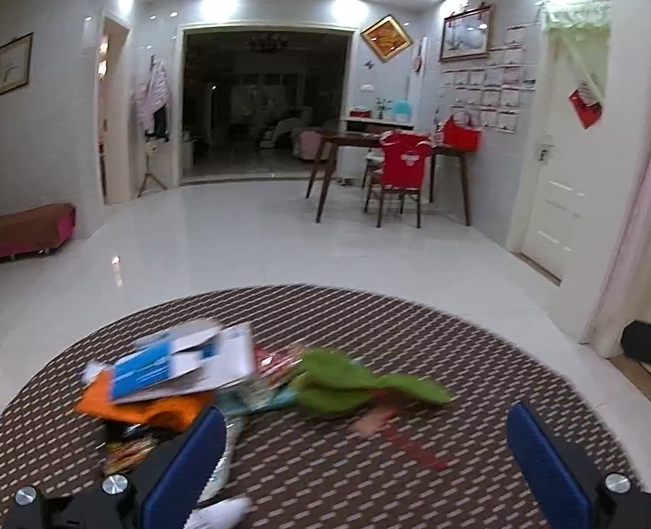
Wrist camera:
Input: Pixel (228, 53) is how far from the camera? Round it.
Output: 4.6 meters.
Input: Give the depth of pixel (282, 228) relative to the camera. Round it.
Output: 3.0 meters.
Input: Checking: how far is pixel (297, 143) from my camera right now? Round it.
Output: 5.4 meters.
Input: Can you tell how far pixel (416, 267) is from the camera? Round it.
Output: 2.4 meters.
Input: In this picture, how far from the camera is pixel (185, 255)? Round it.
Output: 2.4 meters.
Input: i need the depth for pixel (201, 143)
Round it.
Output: 5.1 meters.
